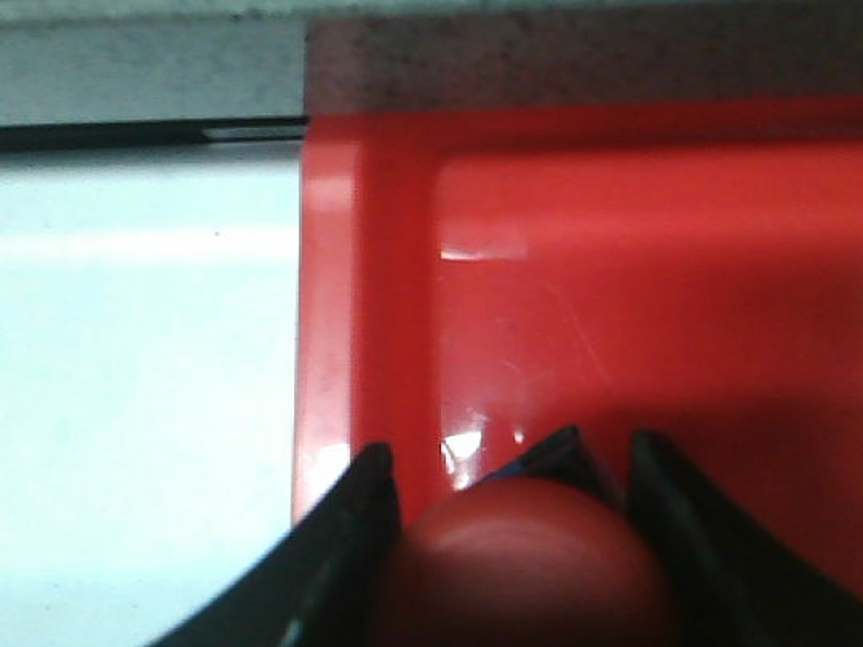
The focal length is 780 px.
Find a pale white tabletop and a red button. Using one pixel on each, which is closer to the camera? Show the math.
Pale white tabletop: pixel (143, 369), depth: about 19.8 cm
Red button: pixel (537, 583), depth: about 8.7 cm
Comparison: 8.7 < 19.8
Closer to the camera: red button
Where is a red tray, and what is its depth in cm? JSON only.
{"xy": [718, 273], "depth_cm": 18.9}
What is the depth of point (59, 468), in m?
0.20
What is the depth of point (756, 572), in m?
0.08
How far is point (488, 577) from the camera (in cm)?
8.8
